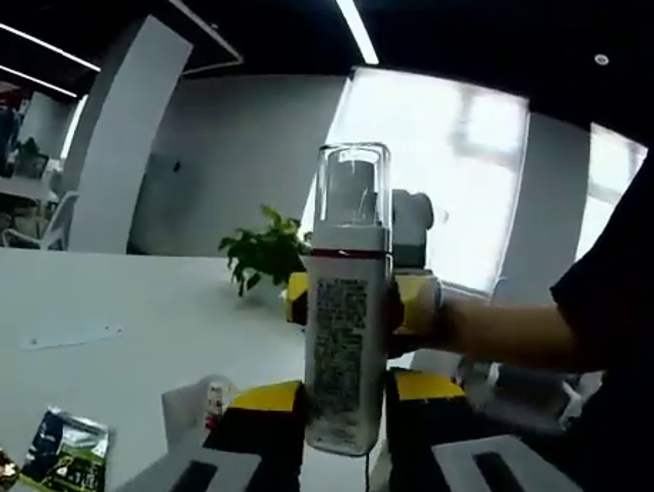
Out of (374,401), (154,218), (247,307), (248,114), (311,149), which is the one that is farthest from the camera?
(154,218)

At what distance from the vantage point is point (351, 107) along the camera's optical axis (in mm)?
2661

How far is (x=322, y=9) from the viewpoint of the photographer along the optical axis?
2.12 m

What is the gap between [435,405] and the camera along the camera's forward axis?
0.275 ft

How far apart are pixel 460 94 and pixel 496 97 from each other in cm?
34.1

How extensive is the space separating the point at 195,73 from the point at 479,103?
139.70 inches

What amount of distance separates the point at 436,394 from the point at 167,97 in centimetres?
342.2

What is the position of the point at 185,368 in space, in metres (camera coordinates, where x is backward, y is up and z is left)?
(-0.538, -0.254, 0.292)

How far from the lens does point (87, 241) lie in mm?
2248

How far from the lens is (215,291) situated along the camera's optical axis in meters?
1.09

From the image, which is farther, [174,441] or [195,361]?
[195,361]

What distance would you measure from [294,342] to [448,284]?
5.959 ft

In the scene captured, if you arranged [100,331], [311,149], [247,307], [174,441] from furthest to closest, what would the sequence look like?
[311,149], [247,307], [100,331], [174,441]

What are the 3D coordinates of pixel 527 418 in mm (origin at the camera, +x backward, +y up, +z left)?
(-1229, -1006, -1125)

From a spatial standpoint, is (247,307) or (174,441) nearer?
(174,441)

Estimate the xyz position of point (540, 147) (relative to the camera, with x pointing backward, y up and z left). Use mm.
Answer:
(-2008, 830, -1823)

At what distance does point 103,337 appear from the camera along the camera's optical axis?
0.50 metres

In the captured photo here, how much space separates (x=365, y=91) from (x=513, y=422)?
114.49 inches

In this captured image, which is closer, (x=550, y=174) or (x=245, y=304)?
(x=245, y=304)

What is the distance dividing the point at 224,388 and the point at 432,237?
2.32 metres

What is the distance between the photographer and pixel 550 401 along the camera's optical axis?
54.64 inches

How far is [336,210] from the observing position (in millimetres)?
105

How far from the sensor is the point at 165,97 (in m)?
2.56
